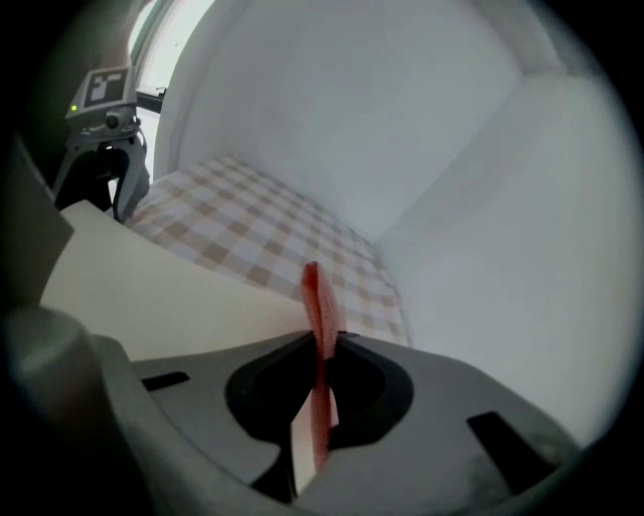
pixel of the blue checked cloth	can't see any blue checked cloth
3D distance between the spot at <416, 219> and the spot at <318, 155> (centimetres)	39
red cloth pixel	<317, 297>
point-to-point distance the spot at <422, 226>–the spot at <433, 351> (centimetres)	36
